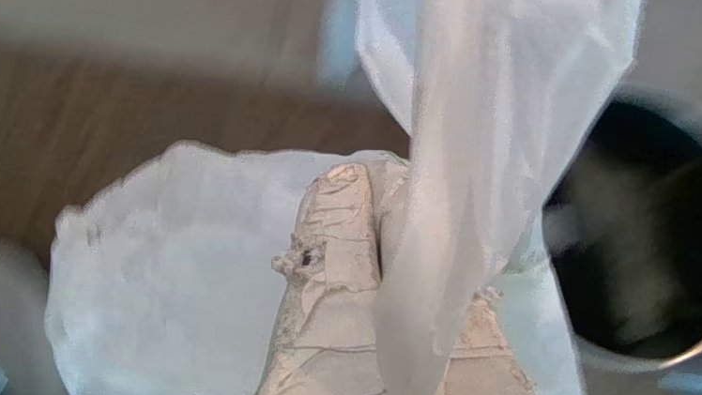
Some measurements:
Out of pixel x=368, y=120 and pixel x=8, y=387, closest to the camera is pixel x=8, y=387.
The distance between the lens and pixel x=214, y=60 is 75.6 centimetres.
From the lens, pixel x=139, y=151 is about 71.3 centimetres away.
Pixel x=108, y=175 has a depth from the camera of 68.5 centimetres.
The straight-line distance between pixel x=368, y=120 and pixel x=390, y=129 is 3.2 centimetres.
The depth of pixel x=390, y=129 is 75.2 centimetres.
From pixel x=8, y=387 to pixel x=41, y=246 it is 28.8 centimetres.
